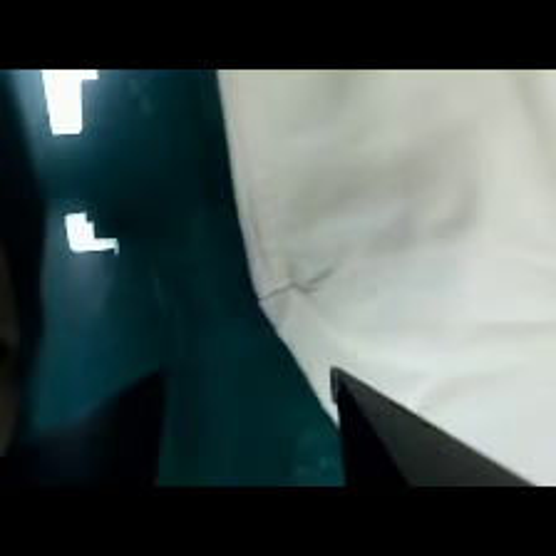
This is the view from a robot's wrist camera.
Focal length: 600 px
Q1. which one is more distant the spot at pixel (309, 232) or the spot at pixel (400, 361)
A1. spot at pixel (400, 361)

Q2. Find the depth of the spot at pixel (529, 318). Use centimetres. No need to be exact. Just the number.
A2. 24

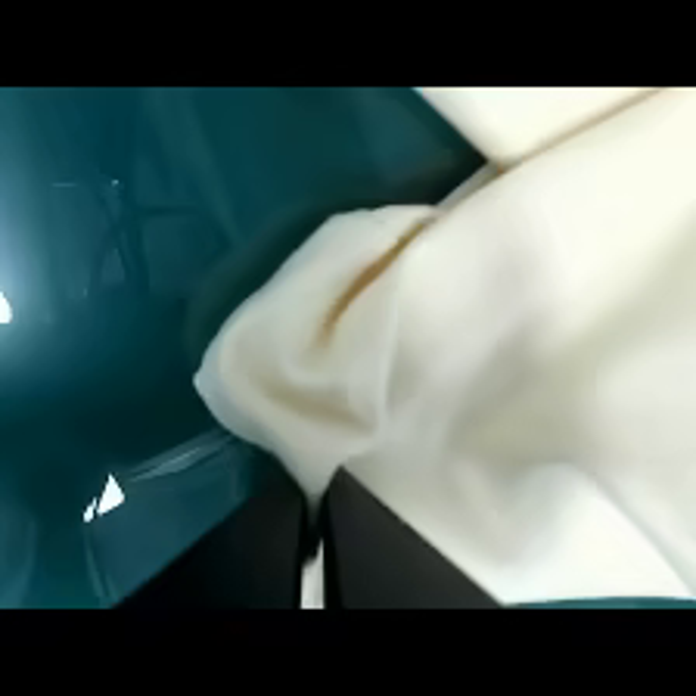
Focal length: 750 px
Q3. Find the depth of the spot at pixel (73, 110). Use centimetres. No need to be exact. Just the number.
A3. 14

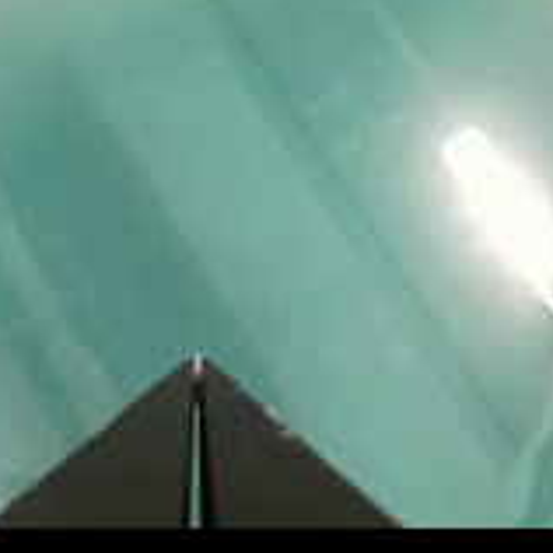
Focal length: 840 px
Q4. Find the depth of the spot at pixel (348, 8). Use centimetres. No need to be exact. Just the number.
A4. 59

